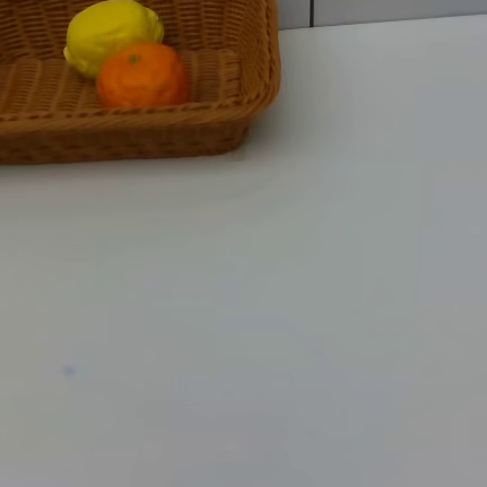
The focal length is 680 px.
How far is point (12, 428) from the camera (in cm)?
41.5
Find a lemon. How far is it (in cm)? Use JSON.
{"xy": [115, 24], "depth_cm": 56.7}
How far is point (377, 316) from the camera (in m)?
0.441
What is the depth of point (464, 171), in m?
0.521
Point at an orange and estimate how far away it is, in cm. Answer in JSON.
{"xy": [142, 75], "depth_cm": 53.0}
